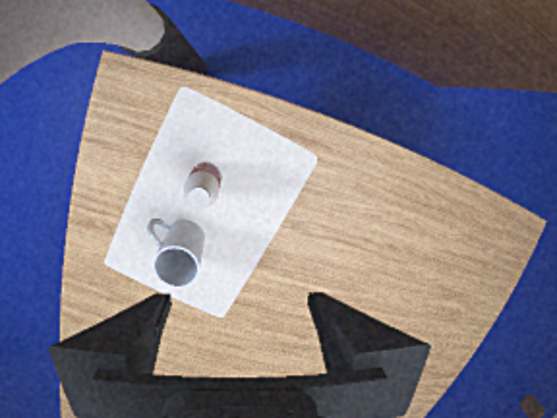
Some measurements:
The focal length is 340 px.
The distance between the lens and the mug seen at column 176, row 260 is 57.3 centimetres.
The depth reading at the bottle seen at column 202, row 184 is 45.1 centimetres.
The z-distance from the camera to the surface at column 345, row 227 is 62.5 centimetres.
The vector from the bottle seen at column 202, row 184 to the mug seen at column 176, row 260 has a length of 18.7 centimetres.
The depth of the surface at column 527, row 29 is 52.4 centimetres.
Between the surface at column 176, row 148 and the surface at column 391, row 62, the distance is 111.9 centimetres.
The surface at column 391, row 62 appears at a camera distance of 130.2 centimetres.
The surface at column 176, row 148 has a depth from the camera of 54.2 centimetres.
